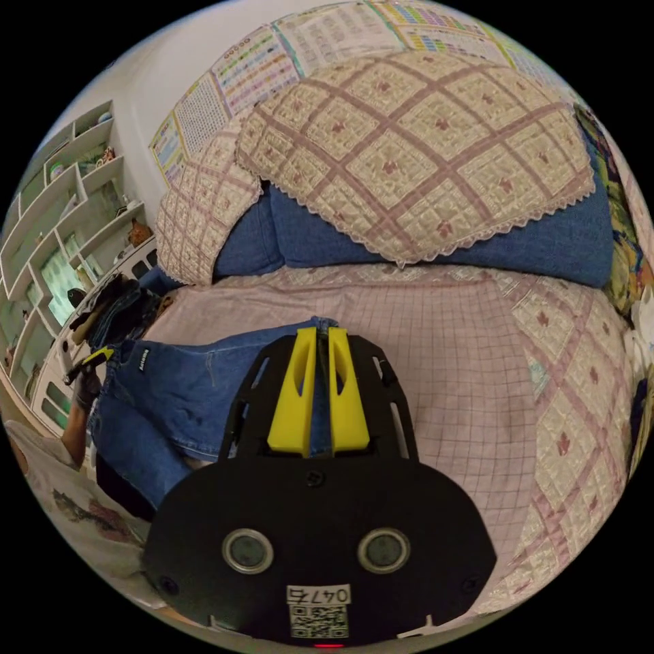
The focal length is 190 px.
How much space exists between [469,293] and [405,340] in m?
0.198

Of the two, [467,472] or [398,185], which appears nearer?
[467,472]

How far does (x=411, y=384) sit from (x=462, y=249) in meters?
0.339

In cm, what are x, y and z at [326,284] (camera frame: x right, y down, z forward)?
(-1.1, -13.3, 54.9)

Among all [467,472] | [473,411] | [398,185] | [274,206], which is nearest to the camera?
[467,472]

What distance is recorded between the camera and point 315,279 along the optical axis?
598mm

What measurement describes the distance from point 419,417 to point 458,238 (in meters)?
0.380

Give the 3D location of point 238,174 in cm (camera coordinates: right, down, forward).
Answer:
(-35.6, -60.4, 54.7)

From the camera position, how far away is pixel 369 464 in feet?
0.156

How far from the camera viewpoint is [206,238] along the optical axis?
0.697 meters

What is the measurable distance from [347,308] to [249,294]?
1.225ft

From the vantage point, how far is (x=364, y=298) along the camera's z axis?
0.454m

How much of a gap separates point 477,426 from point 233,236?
91.3cm

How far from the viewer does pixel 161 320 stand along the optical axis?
0.799 meters

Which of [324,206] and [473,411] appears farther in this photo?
[324,206]

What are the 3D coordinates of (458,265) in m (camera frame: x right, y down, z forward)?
(0.352, -0.177, 0.436)

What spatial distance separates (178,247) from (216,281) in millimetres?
354

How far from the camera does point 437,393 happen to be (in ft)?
0.860

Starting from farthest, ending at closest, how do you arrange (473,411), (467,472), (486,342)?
(486,342)
(473,411)
(467,472)

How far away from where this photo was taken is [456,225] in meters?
0.328

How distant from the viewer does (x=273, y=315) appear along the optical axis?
0.511m

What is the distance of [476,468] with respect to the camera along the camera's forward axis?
166 millimetres

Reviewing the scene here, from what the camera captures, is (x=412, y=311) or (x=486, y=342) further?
(x=412, y=311)
